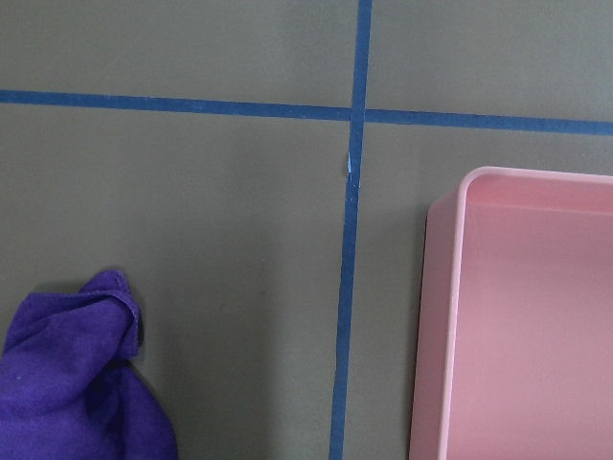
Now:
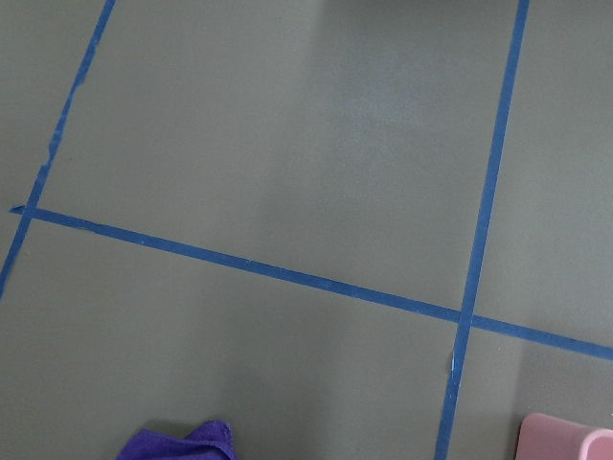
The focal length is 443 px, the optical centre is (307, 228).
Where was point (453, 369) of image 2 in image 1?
[350, 171]
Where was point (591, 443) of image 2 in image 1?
[469, 185]
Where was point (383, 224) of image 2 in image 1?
[252, 26]
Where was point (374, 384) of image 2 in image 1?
[269, 203]
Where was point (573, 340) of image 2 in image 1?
[476, 117]
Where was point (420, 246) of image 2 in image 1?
[297, 44]
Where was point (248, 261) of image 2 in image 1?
[108, 97]
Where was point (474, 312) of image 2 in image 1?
[366, 107]
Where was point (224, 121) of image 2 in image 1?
out of view
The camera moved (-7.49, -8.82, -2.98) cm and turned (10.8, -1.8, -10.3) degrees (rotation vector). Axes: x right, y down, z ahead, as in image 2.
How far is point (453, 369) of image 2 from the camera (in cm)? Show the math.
Match in image 1: (350, 171)
Lens distortion: small
Without the rotation = (350, 171) rotated by (-10.8, 1.8, 10.3) degrees = (366, 264)
Shift in y = 264 - 369 = -105 px
Pixels from centre = 264 - 228 = 36 px
Depth = (focal length * move down - pixels from centre * move ahead) / shift = (443 * (-8.82) - 36 * (-2.98)) / (-105) = (-3907.26 - (-107.28)) / (-105) = -3799.98 / (-105) = 36.2 cm
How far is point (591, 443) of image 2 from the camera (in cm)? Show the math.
Match in image 1: (469, 185)
Lens distortion: small
Without the rotation = (469, 185) rotated by (-10.8, 1.8, 10.3) degrees = (484, 300)
Shift in y = 300 - 443 = -143 px
Pixels from centre = 300 - 228 = 72 px
Depth = (focal length * move down - pixels from centre * move ahead) / shift = (443 * (-8.82) - 72 * (-2.98)) / (-143) = (-3907.26 - (-214.56)) / (-143) = -3692.7 / (-143) = 25.8 cm
